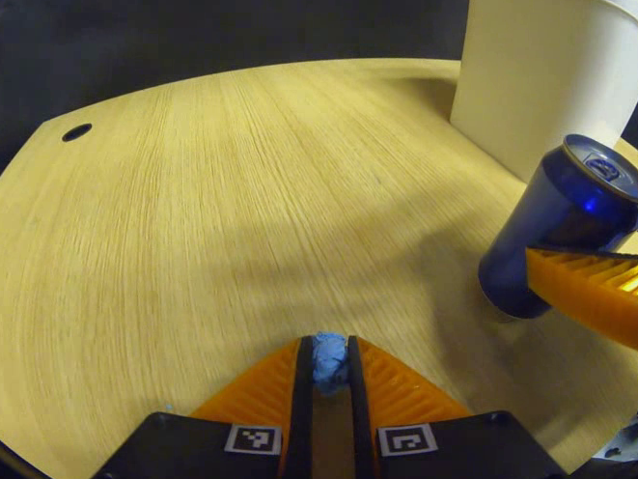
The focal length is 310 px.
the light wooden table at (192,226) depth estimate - 23.8 centimetres
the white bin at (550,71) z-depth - 17.3 centimetres
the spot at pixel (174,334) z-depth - 17.8 centimetres
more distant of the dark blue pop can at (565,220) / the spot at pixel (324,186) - The spot at pixel (324,186)
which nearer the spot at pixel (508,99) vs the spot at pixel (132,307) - The spot at pixel (132,307)
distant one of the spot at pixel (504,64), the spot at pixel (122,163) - The spot at pixel (122,163)
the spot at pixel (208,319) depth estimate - 18.7 centimetres
